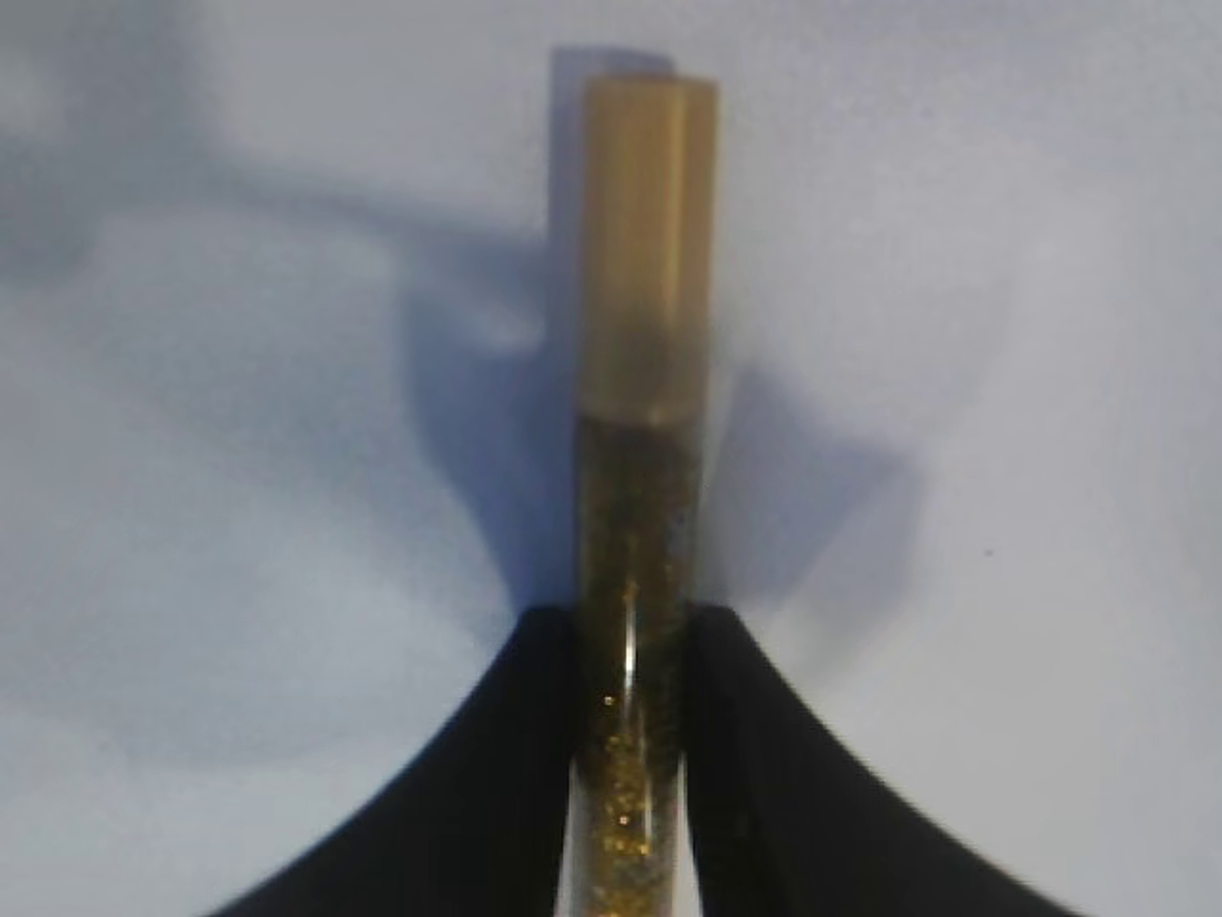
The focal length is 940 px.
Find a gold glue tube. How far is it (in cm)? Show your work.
Location: (644, 476)
Endpoints: (576, 494), (697, 497)
Apparent size = sqrt((697 - 576)**2 + (497 - 494)**2) = 121 px
Physical size ~ 1.3 cm
Distance = focal length * physical size / apparent size = 940 * 1.3 / 121 = 10.1 cm
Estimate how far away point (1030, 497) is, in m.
0.113
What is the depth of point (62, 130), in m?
0.089
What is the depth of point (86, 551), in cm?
10.7
